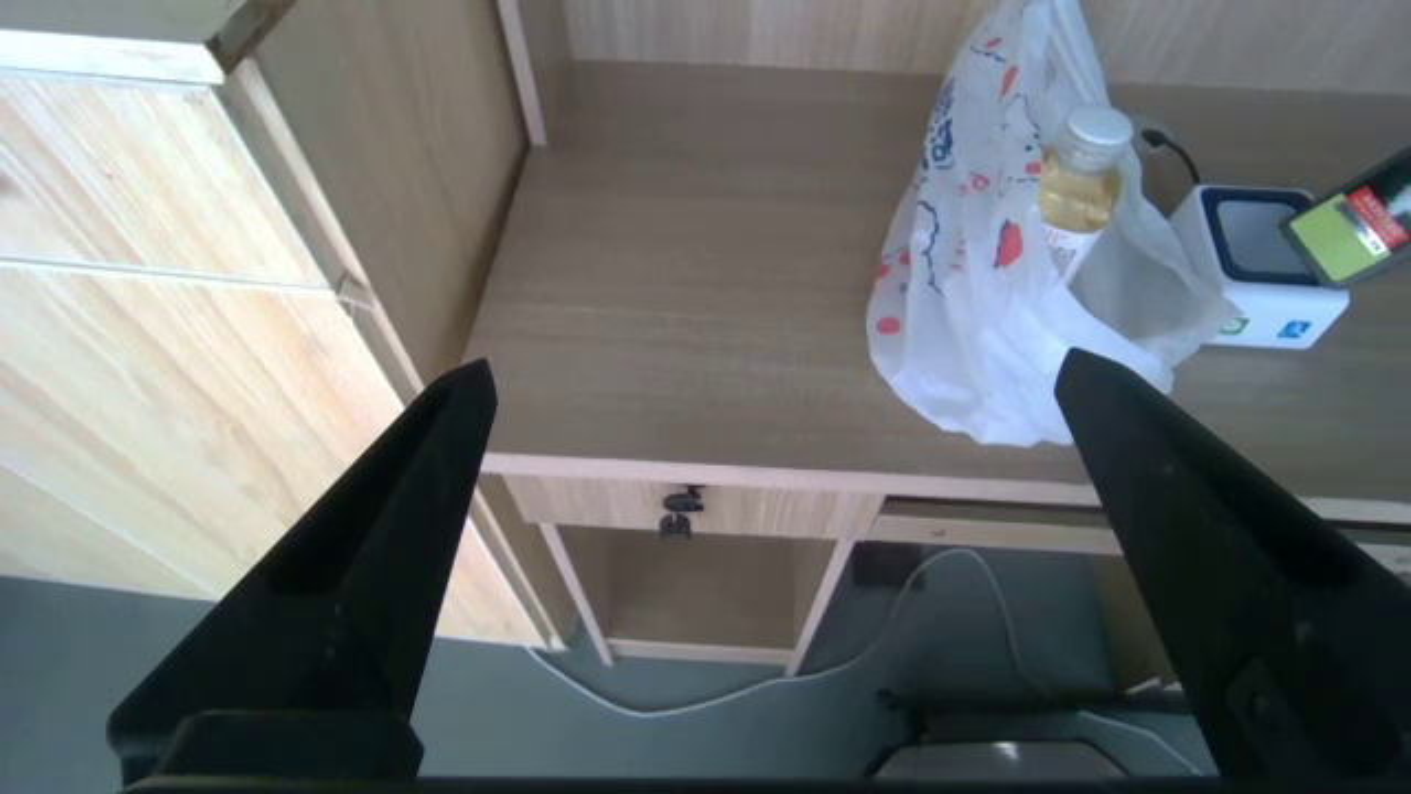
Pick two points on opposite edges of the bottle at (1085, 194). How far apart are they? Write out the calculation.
True size ≈ 4.2 cm
Edges: (1042, 185), (1115, 201)
Apparent size = √((1115 − 1042)² + (201 − 185)²) = 75 px
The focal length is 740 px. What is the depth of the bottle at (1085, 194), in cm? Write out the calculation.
Depth = focal length × true size ÷ apparent size = 740 × 4.2 ÷ 75 = 41.4 cm
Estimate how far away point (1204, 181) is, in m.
0.63
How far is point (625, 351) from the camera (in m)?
0.52
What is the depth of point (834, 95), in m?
0.70
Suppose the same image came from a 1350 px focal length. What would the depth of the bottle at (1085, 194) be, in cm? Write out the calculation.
Depth = focal length × true size ÷ apparent size = 1350 × 4.2 ÷ 75 = 75.6 cm
